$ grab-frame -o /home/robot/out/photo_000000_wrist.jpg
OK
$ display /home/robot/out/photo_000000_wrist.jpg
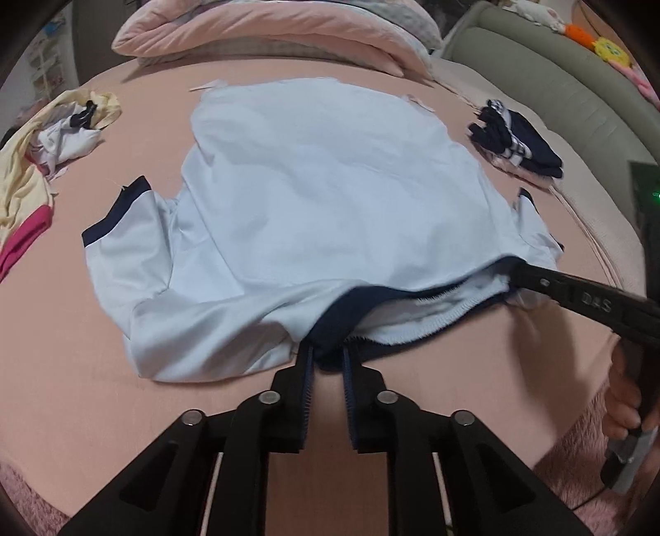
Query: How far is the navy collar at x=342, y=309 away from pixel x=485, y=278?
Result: 11.7 centimeters.
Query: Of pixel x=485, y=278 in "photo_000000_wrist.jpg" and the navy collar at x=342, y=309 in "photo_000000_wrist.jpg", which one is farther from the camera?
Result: Pixel x=485, y=278 in "photo_000000_wrist.jpg".
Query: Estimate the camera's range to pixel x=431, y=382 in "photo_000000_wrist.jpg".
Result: 13.6 centimeters.
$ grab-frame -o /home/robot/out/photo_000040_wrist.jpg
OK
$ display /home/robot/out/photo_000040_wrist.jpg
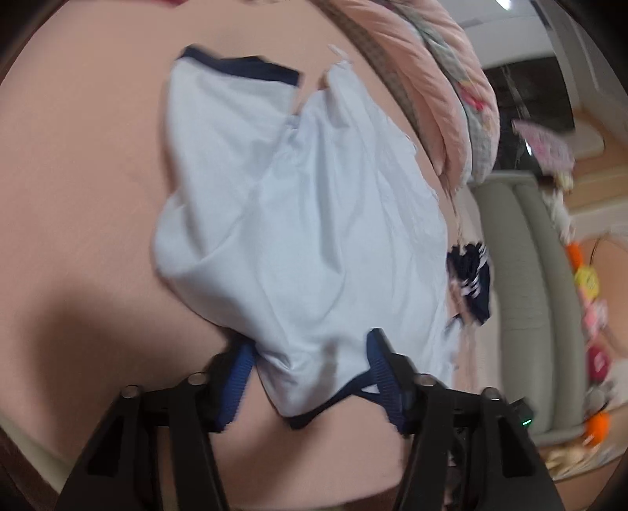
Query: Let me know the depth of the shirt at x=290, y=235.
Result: 13.9 centimeters.
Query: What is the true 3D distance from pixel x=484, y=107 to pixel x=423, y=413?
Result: 79.7 centimeters.
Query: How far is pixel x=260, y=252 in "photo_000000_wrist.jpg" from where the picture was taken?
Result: 14.5 centimeters.
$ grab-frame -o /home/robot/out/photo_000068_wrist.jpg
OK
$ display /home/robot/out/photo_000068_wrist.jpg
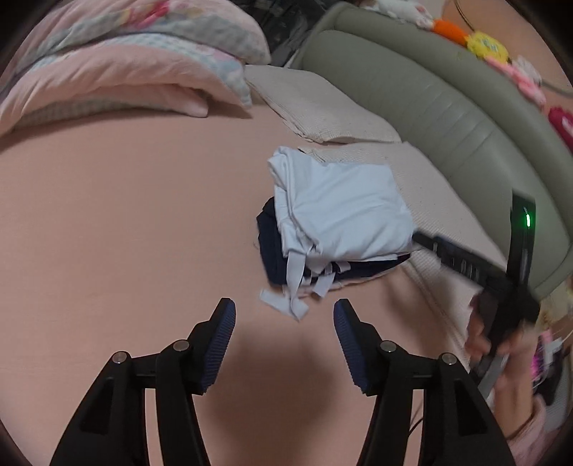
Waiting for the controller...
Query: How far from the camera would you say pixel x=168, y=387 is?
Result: 5.2 centimeters.
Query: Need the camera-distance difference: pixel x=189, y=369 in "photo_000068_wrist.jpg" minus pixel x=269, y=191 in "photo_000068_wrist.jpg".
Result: -23.4 centimeters.
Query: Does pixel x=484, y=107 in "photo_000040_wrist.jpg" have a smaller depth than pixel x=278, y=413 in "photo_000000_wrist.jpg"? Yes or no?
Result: No.
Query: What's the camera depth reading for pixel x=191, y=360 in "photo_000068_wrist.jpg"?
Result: 6.8 centimeters.
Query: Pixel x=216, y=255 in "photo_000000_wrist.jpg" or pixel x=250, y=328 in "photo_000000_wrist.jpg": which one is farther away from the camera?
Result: Pixel x=216, y=255 in "photo_000000_wrist.jpg".
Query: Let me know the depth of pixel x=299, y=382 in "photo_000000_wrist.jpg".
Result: 8.6 centimeters.
